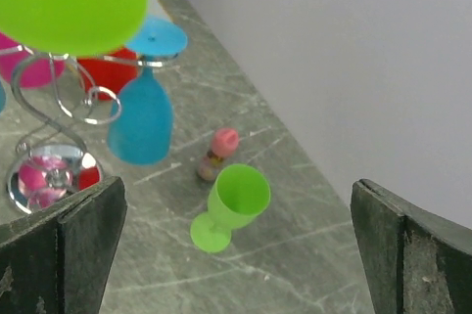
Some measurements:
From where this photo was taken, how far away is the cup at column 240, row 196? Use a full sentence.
The camera is separated from the cup at column 240, row 196 by 60.4 centimetres.
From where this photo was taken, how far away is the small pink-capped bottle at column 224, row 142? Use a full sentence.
The camera is separated from the small pink-capped bottle at column 224, row 142 by 63.6 centimetres.
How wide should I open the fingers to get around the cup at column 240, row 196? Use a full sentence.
The cup at column 240, row 196 measures 7.1 centimetres across.
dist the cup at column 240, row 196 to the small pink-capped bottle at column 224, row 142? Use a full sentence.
The distance from the cup at column 240, row 196 to the small pink-capped bottle at column 224, row 142 is 9.4 centimetres.
